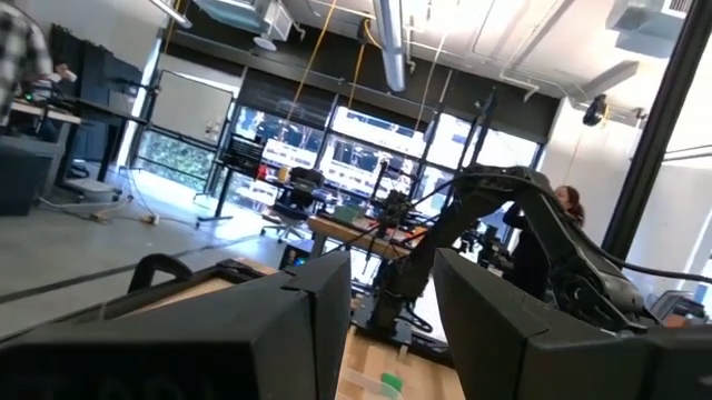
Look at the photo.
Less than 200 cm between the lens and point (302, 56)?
no

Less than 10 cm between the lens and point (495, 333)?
yes

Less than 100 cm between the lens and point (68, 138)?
no

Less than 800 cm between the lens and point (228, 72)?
yes

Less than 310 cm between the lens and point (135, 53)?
no

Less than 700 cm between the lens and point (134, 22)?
yes

